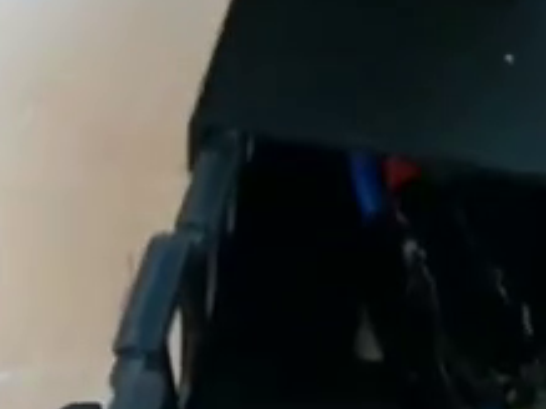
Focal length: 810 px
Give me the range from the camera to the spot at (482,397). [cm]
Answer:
10.1 cm.
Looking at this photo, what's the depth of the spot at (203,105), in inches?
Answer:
3.9 in.
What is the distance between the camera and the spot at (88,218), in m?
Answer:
0.134 m.
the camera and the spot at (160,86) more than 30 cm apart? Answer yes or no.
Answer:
No.
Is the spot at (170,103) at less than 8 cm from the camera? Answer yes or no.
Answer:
No.
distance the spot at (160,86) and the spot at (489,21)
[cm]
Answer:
6.9 cm.
